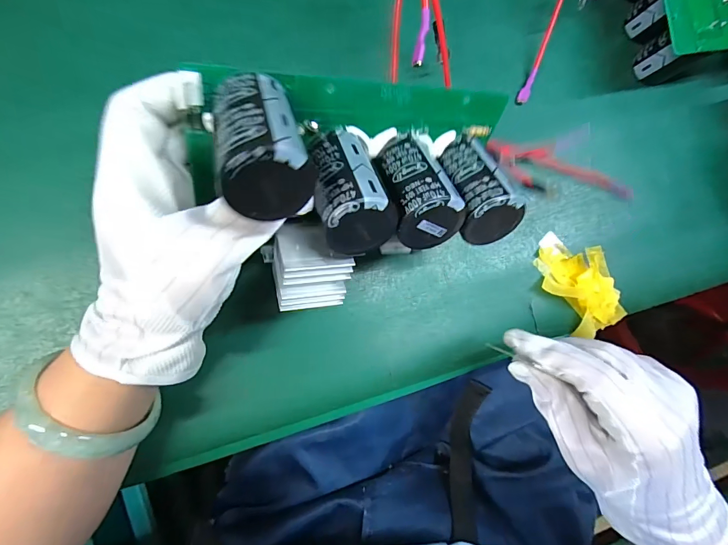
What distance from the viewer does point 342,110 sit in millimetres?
180

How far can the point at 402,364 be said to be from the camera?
27.9 centimetres

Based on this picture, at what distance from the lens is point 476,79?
0.305 metres

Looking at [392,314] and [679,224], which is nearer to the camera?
[392,314]

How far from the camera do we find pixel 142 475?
0.796ft

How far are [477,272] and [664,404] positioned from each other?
136 mm

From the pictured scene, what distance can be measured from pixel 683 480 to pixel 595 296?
13.1 cm

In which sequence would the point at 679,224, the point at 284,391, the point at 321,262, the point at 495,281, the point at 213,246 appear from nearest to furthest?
the point at 213,246 → the point at 321,262 → the point at 284,391 → the point at 495,281 → the point at 679,224

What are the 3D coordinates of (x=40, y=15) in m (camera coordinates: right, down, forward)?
(-0.232, -0.184, 0.271)

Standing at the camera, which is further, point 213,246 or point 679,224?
point 679,224

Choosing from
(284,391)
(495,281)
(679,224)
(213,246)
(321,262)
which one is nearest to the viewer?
(213,246)

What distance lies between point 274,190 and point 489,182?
0.349 feet

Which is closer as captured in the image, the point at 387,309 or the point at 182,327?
the point at 182,327

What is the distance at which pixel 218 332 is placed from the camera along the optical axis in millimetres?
249

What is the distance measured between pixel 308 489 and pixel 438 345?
0.617ft

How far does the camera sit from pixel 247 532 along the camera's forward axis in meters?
0.338

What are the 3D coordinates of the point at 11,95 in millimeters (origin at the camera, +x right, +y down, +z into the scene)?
(-263, -132, 283)

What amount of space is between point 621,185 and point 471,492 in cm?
30.2

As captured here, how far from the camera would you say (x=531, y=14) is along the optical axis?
30.9cm

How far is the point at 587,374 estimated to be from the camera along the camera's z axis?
0.203 meters

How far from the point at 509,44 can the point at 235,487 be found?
1.557 feet

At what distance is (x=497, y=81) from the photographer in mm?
305

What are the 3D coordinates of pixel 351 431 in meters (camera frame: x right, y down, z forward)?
(-0.011, 0.143, 0.340)
